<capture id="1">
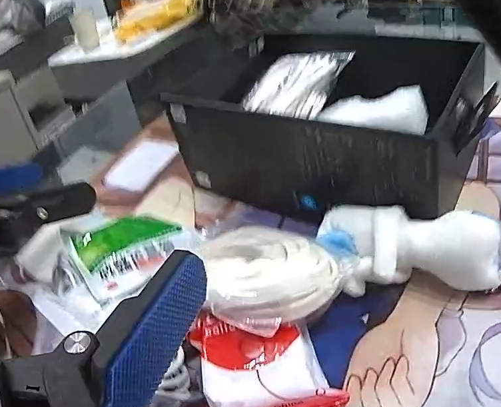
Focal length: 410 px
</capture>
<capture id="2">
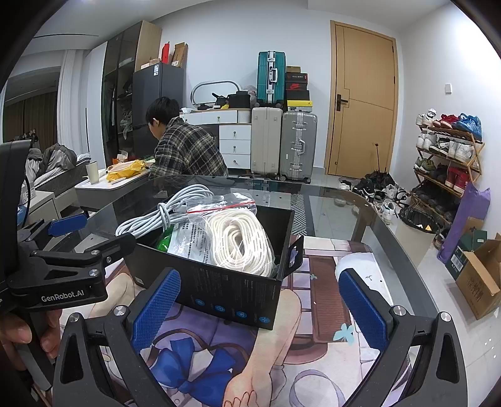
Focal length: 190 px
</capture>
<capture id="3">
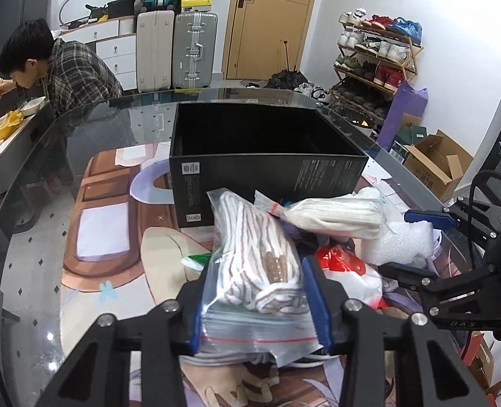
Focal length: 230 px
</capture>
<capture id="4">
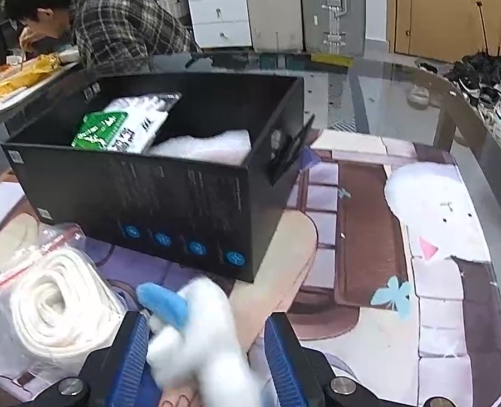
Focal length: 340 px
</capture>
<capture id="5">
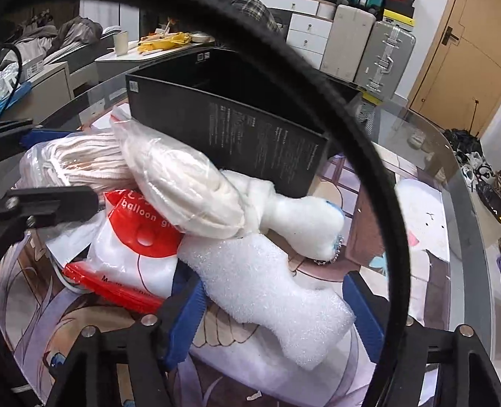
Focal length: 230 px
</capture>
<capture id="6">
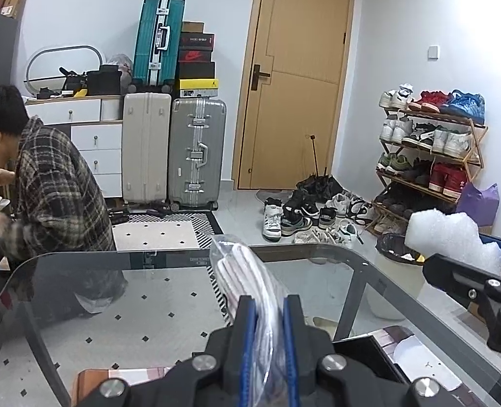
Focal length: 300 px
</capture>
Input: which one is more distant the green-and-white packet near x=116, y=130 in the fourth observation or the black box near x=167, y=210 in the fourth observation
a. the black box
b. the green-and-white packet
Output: b
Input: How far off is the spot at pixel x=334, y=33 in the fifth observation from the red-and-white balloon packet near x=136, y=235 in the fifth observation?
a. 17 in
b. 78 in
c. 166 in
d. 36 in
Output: b
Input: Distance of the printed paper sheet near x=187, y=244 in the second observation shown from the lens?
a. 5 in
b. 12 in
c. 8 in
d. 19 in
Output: c
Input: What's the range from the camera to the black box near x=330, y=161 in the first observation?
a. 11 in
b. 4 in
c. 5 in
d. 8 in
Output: d
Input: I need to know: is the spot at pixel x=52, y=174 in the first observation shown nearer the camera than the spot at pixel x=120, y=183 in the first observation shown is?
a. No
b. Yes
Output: a
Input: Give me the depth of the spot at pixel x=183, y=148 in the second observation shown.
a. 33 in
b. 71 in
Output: a
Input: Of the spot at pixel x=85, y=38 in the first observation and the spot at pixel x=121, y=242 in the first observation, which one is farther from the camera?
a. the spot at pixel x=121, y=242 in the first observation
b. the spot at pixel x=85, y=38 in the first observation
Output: b
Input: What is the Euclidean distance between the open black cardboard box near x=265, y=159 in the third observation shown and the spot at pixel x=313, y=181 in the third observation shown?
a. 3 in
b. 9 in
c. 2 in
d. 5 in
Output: c
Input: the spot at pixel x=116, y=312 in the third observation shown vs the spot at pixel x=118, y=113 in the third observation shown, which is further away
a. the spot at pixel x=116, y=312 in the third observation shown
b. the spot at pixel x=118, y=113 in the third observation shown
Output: b
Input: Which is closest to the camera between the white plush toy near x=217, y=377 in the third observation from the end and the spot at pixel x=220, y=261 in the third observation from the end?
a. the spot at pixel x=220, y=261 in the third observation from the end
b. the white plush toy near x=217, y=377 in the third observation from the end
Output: b
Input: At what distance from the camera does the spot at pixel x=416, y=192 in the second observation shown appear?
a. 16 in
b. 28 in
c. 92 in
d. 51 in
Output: d
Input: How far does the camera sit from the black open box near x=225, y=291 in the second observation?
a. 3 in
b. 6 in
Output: b
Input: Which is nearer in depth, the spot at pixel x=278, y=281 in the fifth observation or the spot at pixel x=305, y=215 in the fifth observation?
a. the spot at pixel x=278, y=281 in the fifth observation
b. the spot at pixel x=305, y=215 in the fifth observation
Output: a
